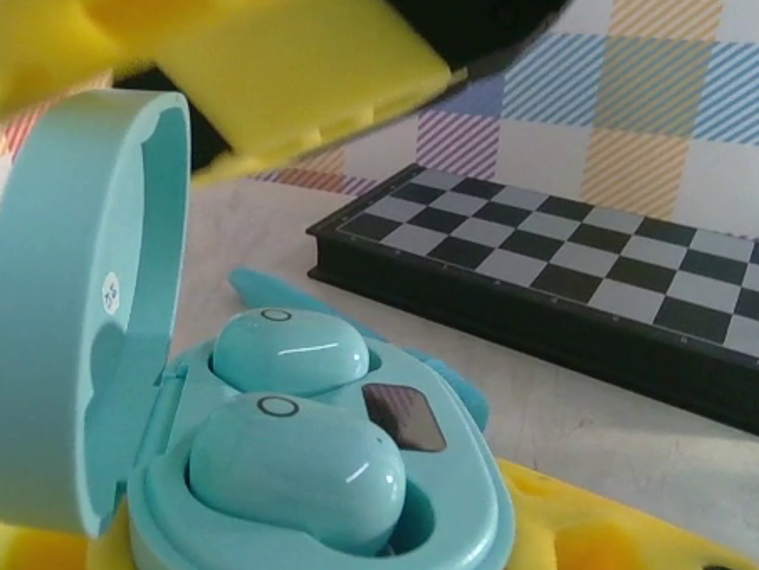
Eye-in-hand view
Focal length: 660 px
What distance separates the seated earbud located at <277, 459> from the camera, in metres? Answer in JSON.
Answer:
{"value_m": 0.058}
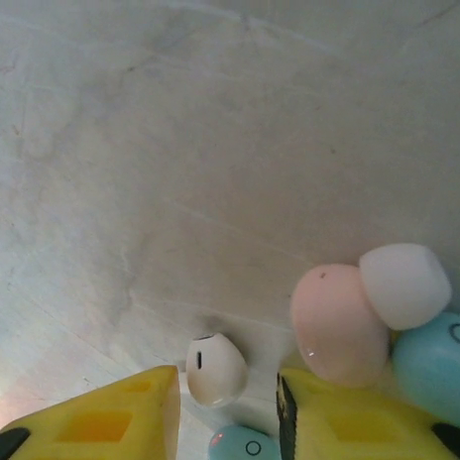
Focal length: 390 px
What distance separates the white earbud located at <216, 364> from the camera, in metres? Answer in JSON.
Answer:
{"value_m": 0.086}
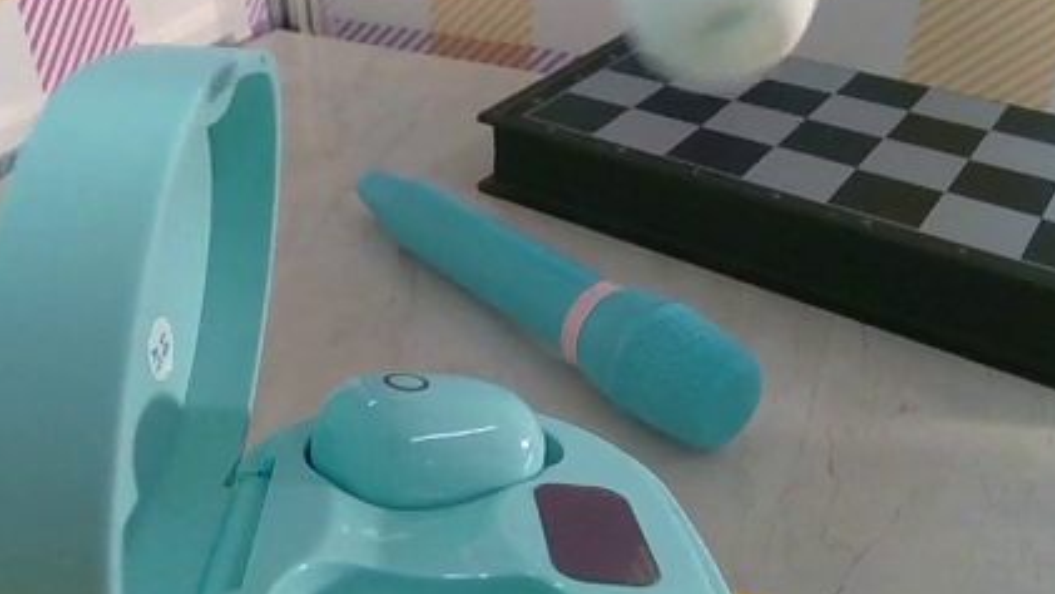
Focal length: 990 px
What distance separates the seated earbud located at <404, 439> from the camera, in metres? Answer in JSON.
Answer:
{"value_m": 0.082}
